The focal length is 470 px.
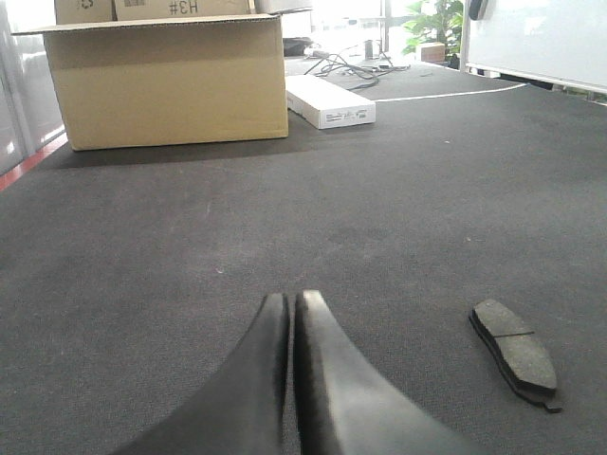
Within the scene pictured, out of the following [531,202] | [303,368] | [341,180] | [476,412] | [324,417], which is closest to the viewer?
[324,417]

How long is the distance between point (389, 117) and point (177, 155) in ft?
1.75

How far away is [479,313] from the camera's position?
39.1 cm

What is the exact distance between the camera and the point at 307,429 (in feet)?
0.26

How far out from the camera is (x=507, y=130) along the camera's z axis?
0.97 metres

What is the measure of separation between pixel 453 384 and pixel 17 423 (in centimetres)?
31.2

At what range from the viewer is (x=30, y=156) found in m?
1.06

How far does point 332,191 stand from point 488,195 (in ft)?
0.72

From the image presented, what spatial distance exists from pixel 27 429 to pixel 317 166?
0.60 metres

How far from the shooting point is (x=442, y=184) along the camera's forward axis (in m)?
0.70

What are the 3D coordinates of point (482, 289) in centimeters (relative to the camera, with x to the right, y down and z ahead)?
(18.3, 7.8, 44.3)

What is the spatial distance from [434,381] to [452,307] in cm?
9.6

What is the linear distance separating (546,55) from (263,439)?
5.251ft

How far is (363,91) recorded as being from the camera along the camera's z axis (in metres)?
1.54

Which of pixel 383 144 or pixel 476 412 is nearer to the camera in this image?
pixel 476 412

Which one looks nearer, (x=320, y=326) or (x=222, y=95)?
(x=320, y=326)

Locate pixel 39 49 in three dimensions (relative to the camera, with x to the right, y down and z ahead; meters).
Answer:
(-0.604, -0.382, 1.139)

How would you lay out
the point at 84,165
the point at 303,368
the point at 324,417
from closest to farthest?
the point at 324,417 < the point at 303,368 < the point at 84,165

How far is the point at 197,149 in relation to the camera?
981 mm

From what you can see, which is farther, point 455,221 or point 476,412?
point 455,221

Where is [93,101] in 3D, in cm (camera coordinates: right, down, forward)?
(-40.1, -21.6, 96.2)

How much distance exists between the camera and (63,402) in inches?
13.70

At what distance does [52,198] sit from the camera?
756 mm
